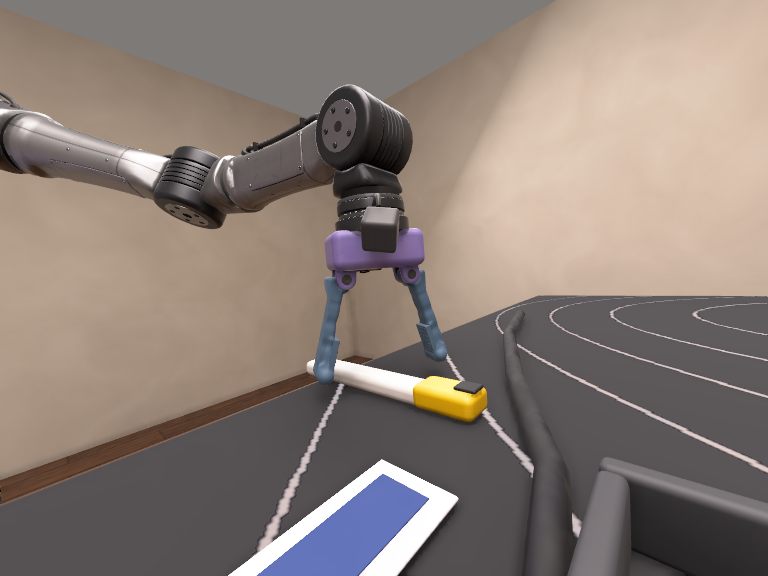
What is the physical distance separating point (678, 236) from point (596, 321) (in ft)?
4.562

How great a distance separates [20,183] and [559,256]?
2.791m

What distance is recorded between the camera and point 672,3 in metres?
1.357

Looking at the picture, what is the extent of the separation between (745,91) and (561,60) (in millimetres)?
783

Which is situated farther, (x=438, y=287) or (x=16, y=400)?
(x=438, y=287)

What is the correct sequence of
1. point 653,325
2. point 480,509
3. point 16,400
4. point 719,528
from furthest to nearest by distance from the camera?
1. point 16,400
2. point 653,325
3. point 480,509
4. point 719,528

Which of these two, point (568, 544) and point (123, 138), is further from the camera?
point (123, 138)

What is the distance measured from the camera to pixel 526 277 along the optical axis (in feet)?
6.184

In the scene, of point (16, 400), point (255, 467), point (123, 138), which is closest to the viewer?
point (255, 467)

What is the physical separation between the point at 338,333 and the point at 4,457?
2024 mm

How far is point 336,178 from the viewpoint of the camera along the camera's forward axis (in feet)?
0.896

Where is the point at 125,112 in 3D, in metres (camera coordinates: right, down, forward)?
(-1.495, -1.015, 1.769)

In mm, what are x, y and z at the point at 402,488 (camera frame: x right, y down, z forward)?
(9, 100, 152)

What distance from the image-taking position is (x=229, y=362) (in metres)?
2.173

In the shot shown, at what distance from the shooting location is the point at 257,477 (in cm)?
17.8

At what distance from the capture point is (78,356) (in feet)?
5.295

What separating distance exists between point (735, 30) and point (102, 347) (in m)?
3.312

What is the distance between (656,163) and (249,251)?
8.078 ft

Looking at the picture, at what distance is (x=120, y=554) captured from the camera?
0.134 m

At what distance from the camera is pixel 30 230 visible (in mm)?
1497

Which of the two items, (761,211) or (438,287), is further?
(438,287)

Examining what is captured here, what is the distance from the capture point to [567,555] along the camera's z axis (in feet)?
0.344

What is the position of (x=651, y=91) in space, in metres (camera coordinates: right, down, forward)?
(1.250, -0.918, 1.430)
